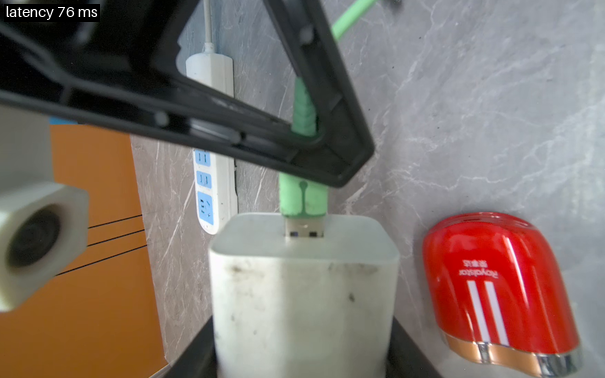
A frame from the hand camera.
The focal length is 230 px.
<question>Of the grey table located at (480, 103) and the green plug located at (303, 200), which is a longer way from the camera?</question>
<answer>The grey table</answer>
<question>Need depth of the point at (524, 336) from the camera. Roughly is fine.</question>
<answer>0.10 m</answer>
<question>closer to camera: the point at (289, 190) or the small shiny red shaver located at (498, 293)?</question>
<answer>The point at (289, 190)</answer>
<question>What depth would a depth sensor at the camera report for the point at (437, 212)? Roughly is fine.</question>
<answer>0.15 m</answer>
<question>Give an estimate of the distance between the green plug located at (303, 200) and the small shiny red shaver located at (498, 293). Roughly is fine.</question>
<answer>0.11 m</answer>
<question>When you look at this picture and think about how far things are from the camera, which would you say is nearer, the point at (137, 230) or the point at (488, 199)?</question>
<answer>The point at (488, 199)</answer>
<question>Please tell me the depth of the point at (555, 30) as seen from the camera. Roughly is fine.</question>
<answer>0.10 m</answer>
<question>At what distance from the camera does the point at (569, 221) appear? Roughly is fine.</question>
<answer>0.11 m</answer>
